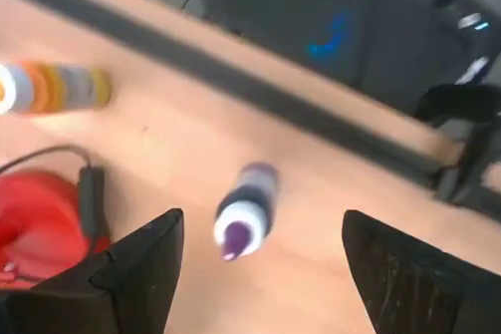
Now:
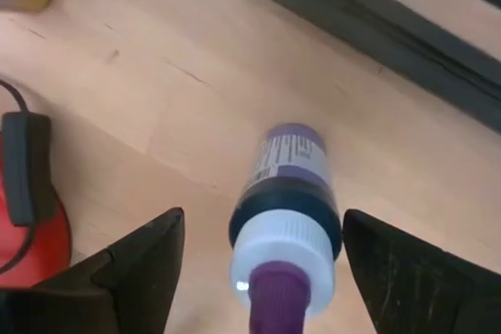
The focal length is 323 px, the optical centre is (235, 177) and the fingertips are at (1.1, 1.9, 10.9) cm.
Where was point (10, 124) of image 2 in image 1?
[84, 175]
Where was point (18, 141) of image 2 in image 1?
[87, 184]
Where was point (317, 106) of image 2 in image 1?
[268, 153]
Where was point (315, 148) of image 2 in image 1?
[269, 177]
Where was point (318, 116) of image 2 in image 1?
[269, 158]
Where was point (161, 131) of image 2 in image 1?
[175, 174]
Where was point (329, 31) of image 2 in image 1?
[271, 111]
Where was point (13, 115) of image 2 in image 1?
[83, 169]
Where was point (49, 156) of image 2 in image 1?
[104, 194]
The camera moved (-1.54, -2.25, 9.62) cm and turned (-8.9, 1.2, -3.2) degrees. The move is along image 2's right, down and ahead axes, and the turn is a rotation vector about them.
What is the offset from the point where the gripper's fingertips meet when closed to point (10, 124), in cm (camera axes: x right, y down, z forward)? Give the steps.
In image 1: (84, 175)
Lens distortion: small
Corrected for the turn = (84, 175) rotated by (8.9, -1.2, 3.2) degrees = (75, 115)
Shift in x = 75 − 10 = 65 px
Pixels from centre = 75 − 235 = -160 px
Depth = (focal length × move right − pixels from centre × move ahead) / shift = (323 × (-1.54) − (-160) × 9.62) / 65 = (-497.42 − (-1539.2)) / 65 = 1041.78 / 65 = 16.0 cm
Right of the camera ≈ -11.3 cm
Down from the camera ≈ -2.7 cm
From the fingertips = (right, down, depth) − fingertips = (-11.3, -2.7, 16.0) − (1.1, 1.9, 10.9) = (-12.4, -4.6, 5.1) cm
If I closed now, would that point be between the fingertips? no
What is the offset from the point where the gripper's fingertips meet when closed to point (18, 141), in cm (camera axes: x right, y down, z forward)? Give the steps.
In image 1: (87, 184)
Lens distortion: small
Corrected for the turn = (87, 184) rotated by (8.9, -1.2, 3.2) degrees = (78, 125)
Shift in x = 78 − 18 = 60 px
Pixels from centre = 78 − 235 = -157 px
Depth = (focal length × move right − pixels from centre × move ahead) / shift = (323 × (-1.54) − (-157) × 9.62) / 60 = (-497.42 − (-1510.34)) / 60 = 1012.92 / 60 = 16.9 cm
Right of the camera = (x − centre x) × depth / focal length = (18 − 235) × 16.9 / 323 = -11.4 cm
Down from the camera = (y − centre y) × depth / focal length = (141 − 177) × 16.9 / 323 = -1.9 cm
From the fingertips = (right, down, depth) − fingertips = (-11.4, -1.9, 16.9) − (1.1, 1.9, 10.9) = (-12.5, -3.8, 6.0) cm
If I closed now, would that point be between the fingertips? no
